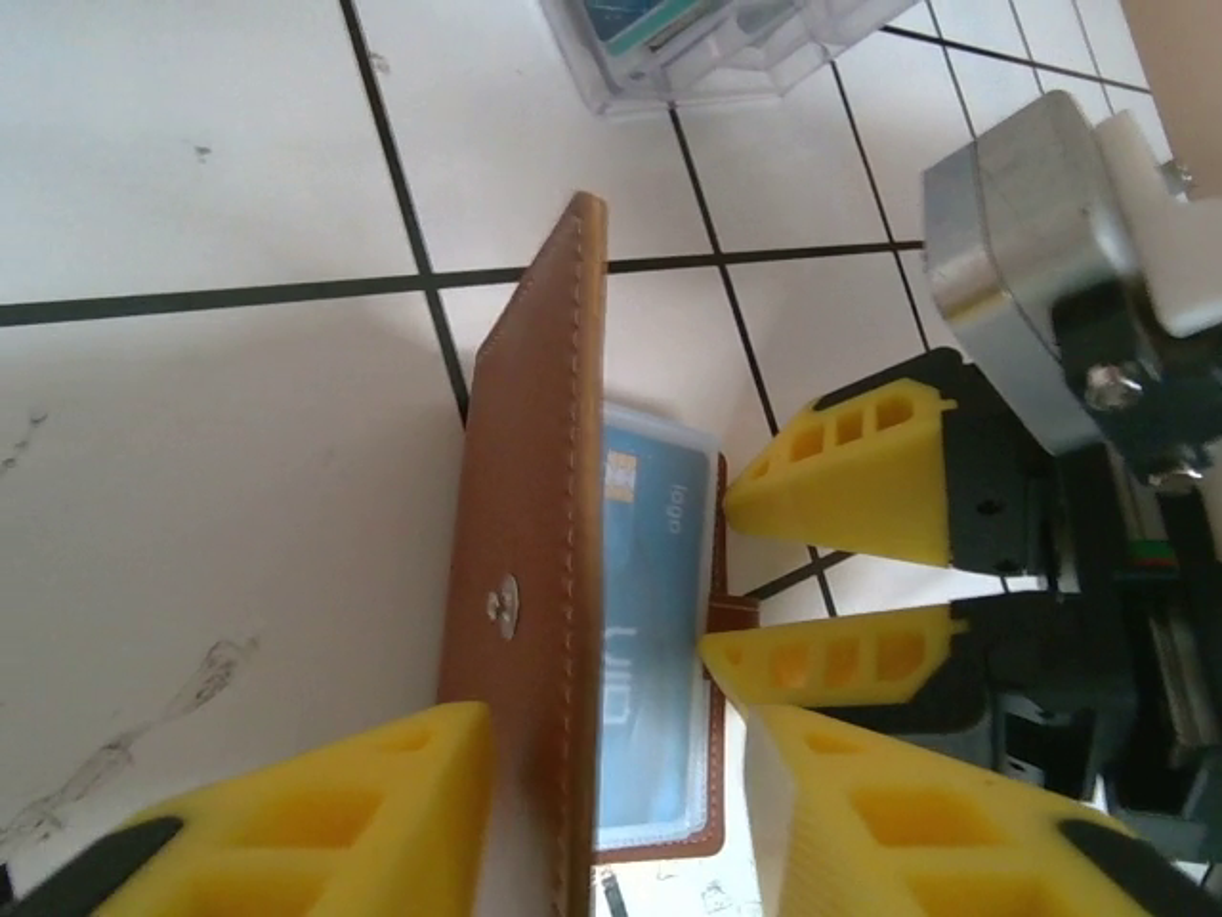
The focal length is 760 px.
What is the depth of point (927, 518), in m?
0.192
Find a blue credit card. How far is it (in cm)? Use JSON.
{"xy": [655, 482], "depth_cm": 17.9}
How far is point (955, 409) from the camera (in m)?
0.170
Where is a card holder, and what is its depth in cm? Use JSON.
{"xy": [524, 606], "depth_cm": 10.6}
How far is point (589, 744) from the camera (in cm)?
8.5
